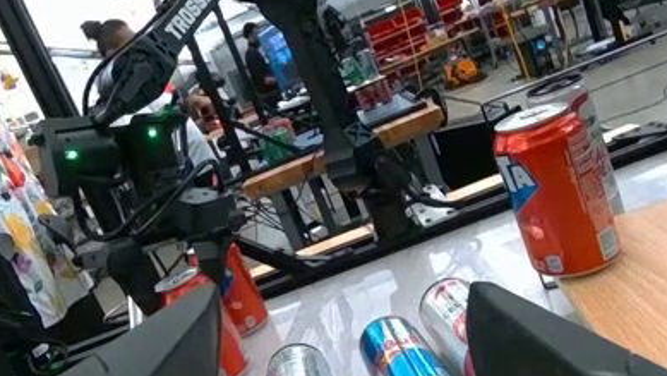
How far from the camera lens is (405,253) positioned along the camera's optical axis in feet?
2.473

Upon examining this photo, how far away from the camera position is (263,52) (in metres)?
3.357

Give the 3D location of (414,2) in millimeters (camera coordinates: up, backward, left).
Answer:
(1484, -4588, -638)

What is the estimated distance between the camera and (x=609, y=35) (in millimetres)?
4529

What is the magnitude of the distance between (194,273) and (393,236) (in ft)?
1.045

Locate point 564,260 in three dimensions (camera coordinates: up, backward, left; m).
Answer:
(-0.055, -0.427, -0.173)

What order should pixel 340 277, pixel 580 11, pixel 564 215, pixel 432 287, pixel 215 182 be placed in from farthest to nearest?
pixel 580 11 > pixel 340 277 > pixel 215 182 > pixel 432 287 > pixel 564 215

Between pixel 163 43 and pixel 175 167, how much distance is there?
0.128 m

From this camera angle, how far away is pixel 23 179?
3484mm

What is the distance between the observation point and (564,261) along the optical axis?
42.7 cm

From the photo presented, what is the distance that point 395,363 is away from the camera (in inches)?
15.49

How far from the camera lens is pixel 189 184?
0.555 meters

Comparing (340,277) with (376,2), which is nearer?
(340,277)

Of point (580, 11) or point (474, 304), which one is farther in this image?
point (580, 11)

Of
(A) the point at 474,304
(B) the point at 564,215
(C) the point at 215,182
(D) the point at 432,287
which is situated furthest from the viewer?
(C) the point at 215,182

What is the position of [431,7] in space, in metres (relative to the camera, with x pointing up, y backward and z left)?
(1.437, -4.580, -0.773)

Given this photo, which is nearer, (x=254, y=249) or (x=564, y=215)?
(x=564, y=215)

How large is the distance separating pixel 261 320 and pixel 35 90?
463mm

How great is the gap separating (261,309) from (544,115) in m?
0.423

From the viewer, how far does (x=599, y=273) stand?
42.2 centimetres

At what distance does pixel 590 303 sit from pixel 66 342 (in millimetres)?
853

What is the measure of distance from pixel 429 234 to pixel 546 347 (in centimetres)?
70.2

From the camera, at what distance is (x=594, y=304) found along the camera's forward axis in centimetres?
38.6
